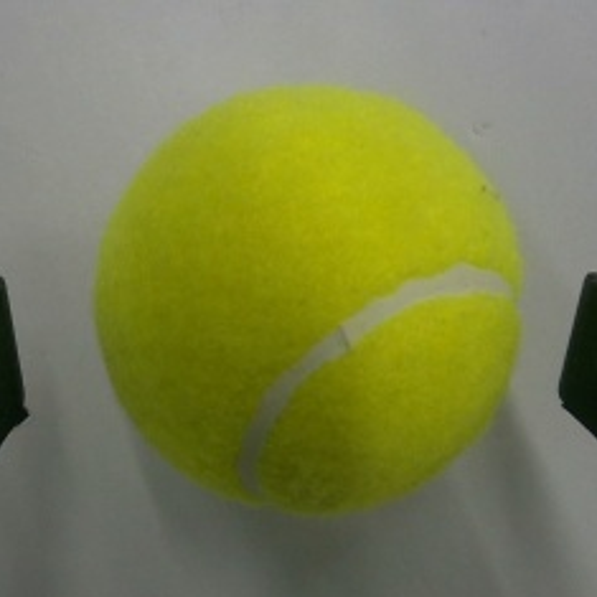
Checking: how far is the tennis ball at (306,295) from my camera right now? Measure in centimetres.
6.1 cm

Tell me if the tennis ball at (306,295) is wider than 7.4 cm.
No

